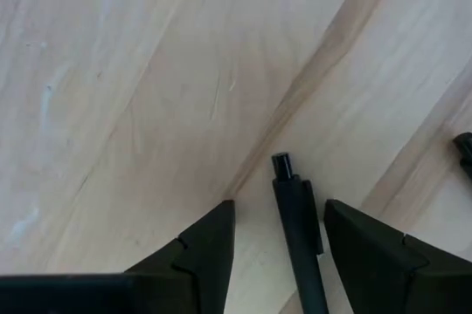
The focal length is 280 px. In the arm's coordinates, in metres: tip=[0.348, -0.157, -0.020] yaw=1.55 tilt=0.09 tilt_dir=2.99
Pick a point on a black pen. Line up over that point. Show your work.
Black pen: pixel (300, 231)
Spot straight below the gripper: (278, 209)
Error right in the image ~ 0.006 m
Error up in the image ~ 0.001 m
Image right, in the arm's axes = (cos(yaw), sin(yaw)) = (cos(1.55), sin(1.55)) = (0.021, 1.000)
Image up, in the arm's axes = (-sin(yaw), cos(yaw)) = (-1.000, 0.021)
Move = error right * image right + error up * image up = 0.006 * (0.021, 1.000) + 0.001 * (-1.000, 0.021) = (-0.001, 0.006) m
Target = tip + move = (0.348, -0.157) + (-0.001, 0.006) = (0.347, -0.151) m
Distance to move = sqrt((-0.001)**2 + 0.006**2) = 0.006 m
Already lined up (within 0.02 m)? 0.006 < 0.02, so yes
